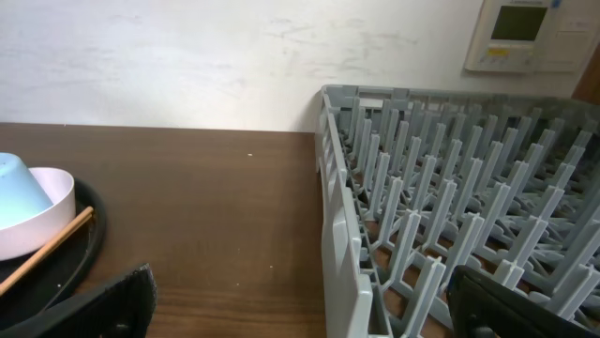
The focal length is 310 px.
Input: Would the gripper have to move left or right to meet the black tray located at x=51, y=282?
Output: Left
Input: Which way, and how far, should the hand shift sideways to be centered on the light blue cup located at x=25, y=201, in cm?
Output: Left 27.6 cm
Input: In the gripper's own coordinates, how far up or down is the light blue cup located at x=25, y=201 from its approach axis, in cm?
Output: Down 8.6 cm
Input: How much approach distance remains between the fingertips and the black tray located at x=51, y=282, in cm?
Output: About 14.0 cm
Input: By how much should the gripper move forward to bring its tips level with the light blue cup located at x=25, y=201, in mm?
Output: About 190 mm
